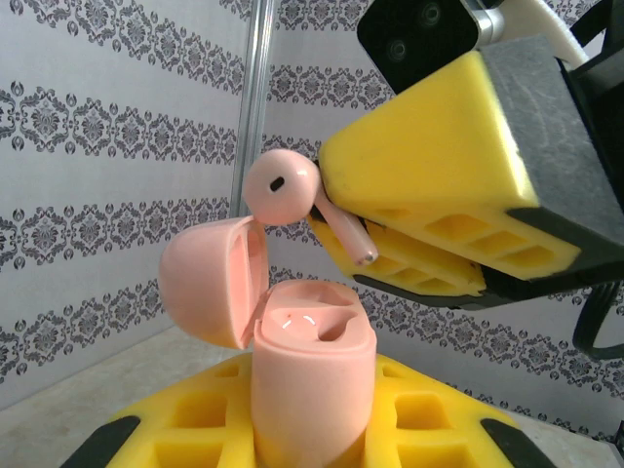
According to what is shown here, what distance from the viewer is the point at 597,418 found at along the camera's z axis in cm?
61.1

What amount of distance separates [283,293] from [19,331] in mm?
503

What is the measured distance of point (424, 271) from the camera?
10.7 cm

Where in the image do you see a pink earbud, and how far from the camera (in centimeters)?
[285,187], 7.8 centimeters

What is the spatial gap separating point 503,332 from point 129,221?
25.00 inches

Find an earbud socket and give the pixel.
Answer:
[341, 330]

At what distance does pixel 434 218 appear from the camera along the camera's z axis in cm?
7.9

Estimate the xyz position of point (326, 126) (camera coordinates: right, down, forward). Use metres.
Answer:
(0.039, -0.211, 0.730)

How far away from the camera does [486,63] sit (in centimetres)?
7.8

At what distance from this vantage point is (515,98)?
0.079 meters

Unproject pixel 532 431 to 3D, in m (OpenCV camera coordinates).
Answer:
(0.326, 0.279, 0.544)

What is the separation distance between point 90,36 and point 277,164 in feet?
1.676

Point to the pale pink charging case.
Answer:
[312, 375]

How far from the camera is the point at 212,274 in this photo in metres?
0.072

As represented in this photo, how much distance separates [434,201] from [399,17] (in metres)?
0.105

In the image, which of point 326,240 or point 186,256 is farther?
point 326,240

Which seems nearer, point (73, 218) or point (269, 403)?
point (269, 403)

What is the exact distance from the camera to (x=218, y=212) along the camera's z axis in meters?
0.771

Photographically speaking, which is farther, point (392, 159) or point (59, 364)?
point (59, 364)

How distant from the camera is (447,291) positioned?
117 mm
